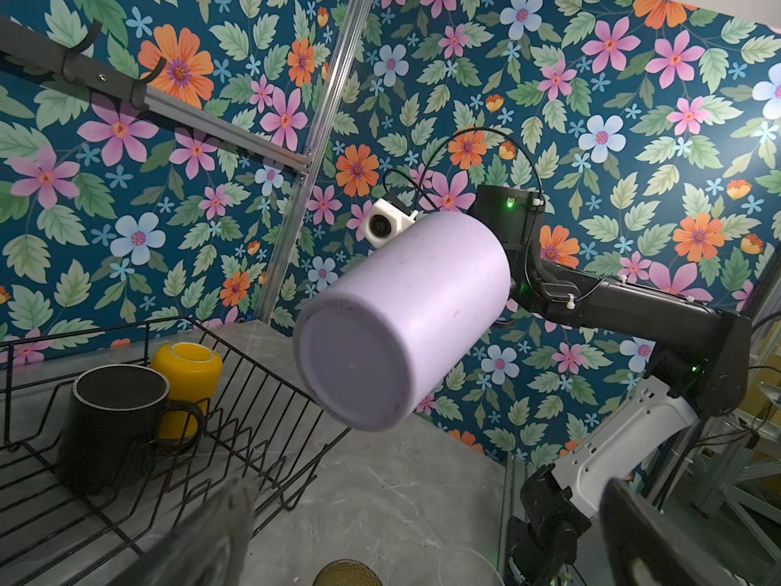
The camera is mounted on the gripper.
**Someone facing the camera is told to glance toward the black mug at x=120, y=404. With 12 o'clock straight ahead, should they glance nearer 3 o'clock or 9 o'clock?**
3 o'clock.

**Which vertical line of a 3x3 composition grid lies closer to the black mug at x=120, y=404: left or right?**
Left.

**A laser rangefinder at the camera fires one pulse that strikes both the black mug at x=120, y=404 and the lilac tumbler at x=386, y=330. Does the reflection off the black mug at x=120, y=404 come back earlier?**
No.

